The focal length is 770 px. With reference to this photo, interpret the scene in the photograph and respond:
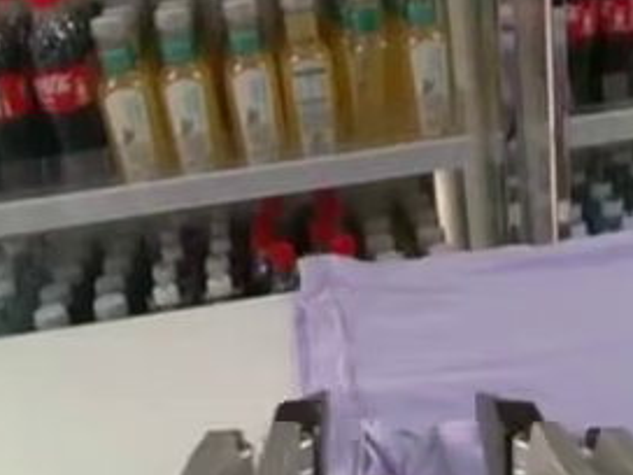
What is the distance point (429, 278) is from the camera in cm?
42.7

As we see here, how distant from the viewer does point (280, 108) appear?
93.0cm

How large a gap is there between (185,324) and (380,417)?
0.454ft

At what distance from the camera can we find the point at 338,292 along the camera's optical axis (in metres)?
0.42

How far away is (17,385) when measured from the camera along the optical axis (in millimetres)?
376

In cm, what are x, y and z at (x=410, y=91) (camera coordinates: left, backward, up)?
(-11.8, -93.9, 18.0)

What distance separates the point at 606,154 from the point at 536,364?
95.0cm

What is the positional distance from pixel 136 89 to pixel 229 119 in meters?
0.12

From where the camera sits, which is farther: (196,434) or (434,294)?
(434,294)

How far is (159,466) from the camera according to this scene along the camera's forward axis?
0.30 metres

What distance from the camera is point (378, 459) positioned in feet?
0.96

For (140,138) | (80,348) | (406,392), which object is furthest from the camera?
(140,138)

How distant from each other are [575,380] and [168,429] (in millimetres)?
175

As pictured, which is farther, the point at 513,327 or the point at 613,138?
the point at 613,138

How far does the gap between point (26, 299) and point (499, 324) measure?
2.655ft

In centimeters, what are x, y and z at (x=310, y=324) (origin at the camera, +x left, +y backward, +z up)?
(0.2, -39.5, -4.5)

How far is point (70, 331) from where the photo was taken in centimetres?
42.0

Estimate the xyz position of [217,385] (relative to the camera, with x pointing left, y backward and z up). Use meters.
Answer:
(0.045, -0.355, -0.067)

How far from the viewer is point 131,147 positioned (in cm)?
92.3

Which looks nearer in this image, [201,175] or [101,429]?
[101,429]

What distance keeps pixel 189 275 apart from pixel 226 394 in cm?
71.9

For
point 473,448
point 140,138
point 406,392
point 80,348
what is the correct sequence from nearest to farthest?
point 473,448 → point 406,392 → point 80,348 → point 140,138

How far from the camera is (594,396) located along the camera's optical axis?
1.020ft
